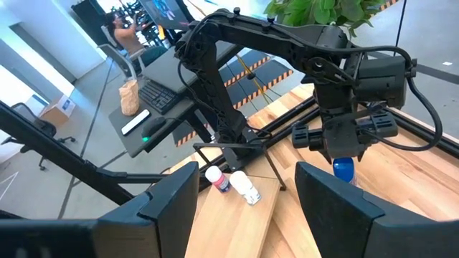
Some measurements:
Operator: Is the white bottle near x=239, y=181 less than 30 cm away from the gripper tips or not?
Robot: Nope
